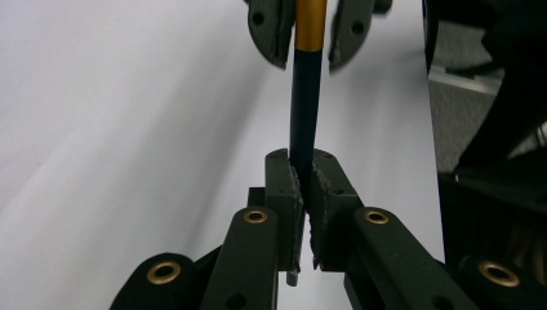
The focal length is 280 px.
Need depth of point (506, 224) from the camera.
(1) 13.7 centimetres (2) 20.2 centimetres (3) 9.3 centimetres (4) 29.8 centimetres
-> (4) 29.8 centimetres
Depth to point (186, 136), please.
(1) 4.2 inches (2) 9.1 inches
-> (2) 9.1 inches
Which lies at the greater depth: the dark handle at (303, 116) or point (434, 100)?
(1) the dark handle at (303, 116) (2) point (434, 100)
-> (2) point (434, 100)
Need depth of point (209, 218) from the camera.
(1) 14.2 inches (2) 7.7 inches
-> (2) 7.7 inches
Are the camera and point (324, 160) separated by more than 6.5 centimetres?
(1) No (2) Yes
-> (2) Yes
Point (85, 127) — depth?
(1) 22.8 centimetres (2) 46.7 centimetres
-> (1) 22.8 centimetres
